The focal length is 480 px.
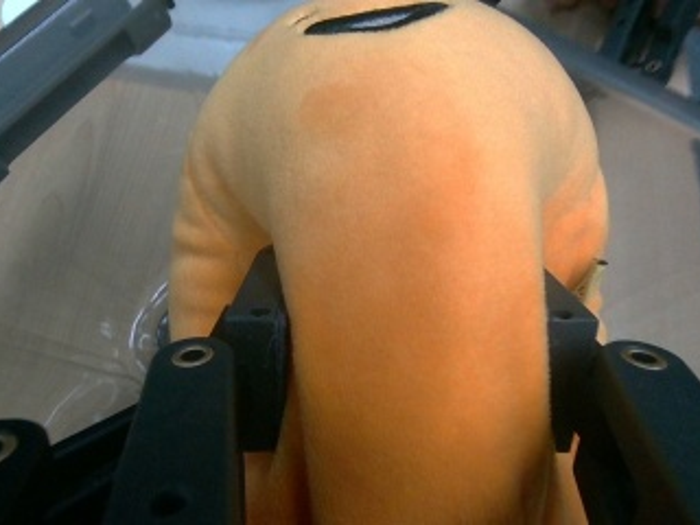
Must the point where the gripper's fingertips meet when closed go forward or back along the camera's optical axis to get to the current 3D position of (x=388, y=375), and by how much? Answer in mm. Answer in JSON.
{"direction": "back", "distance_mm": 43}

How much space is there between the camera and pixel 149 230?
25.0cm

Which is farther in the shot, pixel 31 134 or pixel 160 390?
pixel 31 134

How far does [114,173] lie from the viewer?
263 mm

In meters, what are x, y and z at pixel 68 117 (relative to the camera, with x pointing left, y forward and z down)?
(0.166, 0.277, -0.086)

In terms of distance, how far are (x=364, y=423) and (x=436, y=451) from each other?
1.1 cm

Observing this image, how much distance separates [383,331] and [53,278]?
229 mm

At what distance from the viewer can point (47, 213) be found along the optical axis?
0.832ft

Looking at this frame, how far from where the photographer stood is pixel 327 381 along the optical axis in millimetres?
73

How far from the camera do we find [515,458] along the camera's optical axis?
7.0cm

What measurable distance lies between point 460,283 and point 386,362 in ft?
0.053

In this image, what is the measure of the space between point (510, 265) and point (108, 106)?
0.284 m

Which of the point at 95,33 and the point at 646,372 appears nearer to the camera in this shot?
the point at 646,372

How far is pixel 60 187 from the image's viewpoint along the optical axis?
0.259 meters

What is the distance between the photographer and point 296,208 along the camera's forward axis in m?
0.077

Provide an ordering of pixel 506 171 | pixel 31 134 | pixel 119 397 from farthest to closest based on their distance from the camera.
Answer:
pixel 119 397
pixel 31 134
pixel 506 171

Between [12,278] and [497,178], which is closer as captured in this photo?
[497,178]

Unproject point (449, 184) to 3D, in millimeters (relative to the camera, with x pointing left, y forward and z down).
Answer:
(-15, 71, -12)

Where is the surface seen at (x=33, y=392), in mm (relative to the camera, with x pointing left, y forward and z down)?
(147, 218, 61)

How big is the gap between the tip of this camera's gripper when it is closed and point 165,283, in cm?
16.1

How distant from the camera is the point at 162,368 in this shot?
6.8 cm

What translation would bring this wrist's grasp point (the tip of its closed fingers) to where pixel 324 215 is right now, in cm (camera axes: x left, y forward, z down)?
(1.2, -3.9, -1.5)

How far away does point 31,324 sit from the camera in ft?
0.755

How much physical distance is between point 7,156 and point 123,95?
0.161 metres

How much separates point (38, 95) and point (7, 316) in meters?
0.141

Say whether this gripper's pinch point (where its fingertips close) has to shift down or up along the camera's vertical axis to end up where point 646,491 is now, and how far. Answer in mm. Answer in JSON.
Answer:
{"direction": "down", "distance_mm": 19}

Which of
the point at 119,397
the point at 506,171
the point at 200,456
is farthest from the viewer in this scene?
the point at 119,397
